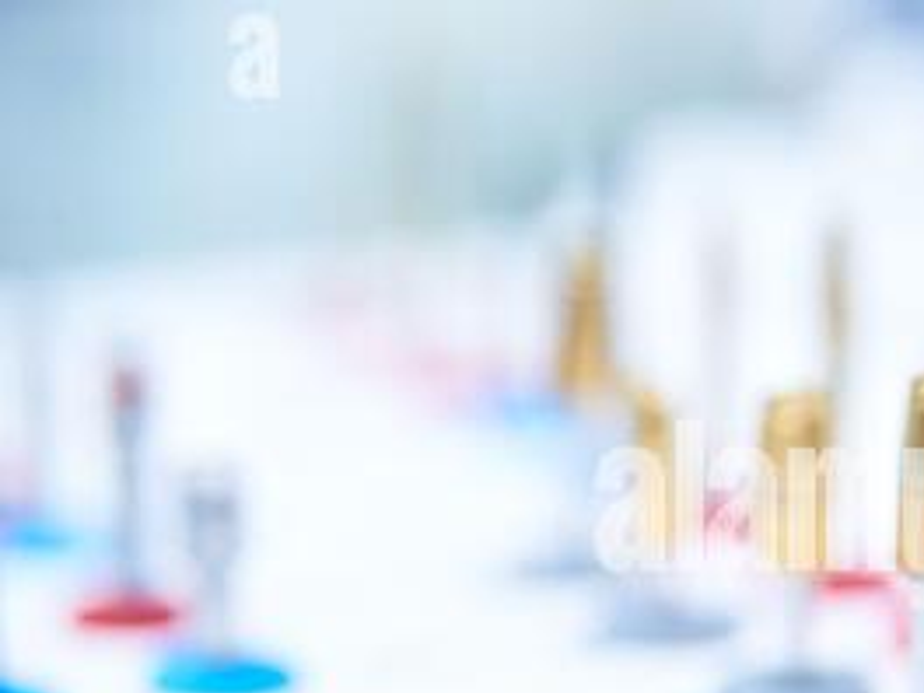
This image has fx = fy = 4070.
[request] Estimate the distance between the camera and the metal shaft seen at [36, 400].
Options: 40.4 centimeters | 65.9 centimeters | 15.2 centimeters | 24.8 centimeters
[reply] 24.8 centimeters
